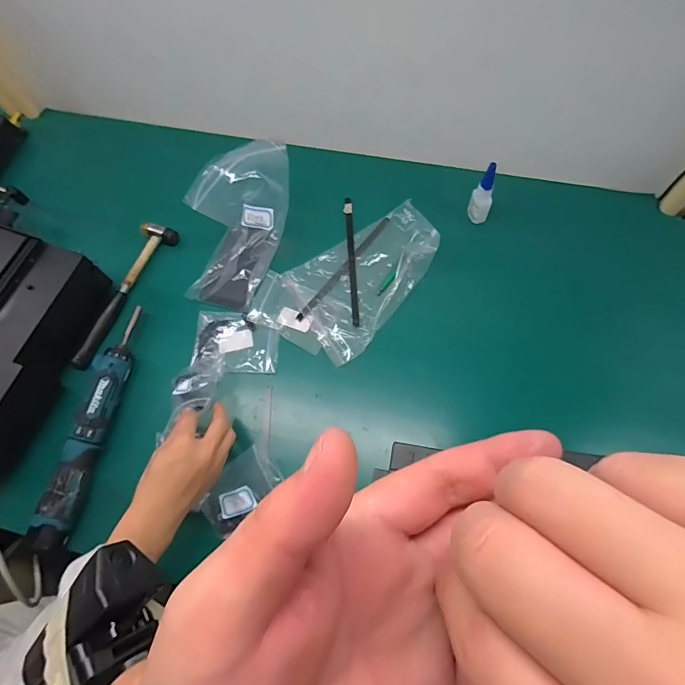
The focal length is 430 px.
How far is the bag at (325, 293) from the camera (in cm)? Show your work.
Edges: (408, 200), (292, 343)
Physical size parallel to the image plane ~ 27.4 cm
Size in pixels = sqrt((408 - 292)**2 + (343 - 200)**2) = 184 px
Depth = focal length * physical size / size in pixels = 430 * 27.4 / 184 = 64.0 cm
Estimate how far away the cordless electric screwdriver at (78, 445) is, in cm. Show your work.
Edges: (138, 306), (42, 551)
Physical size parallel to the image plane ~ 35.7 cm
Size in pixels = sqrt((138 - 42)**2 + (551 - 306)**2) = 263 px
Depth = focal length * physical size / size in pixels = 430 * 35.7 / 263 = 58.4 cm
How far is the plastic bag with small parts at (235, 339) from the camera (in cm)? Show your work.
Edges: (194, 342), (279, 342)
Physical size parallel to the image plane ~ 12.3 cm
Size in pixels = 279 - 194 = 85 px
Depth = focal length * physical size / size in pixels = 430 * 12.3 / 85 = 62.2 cm
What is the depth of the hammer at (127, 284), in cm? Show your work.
Edges: (169, 228), (70, 363)
Physical size parallel to the image plane ~ 25.9 cm
Size in pixels = sqrt((169 - 70)**2 + (363 - 228)**2) = 167 px
Depth = focal length * physical size / size in pixels = 430 * 25.9 / 167 = 66.7 cm
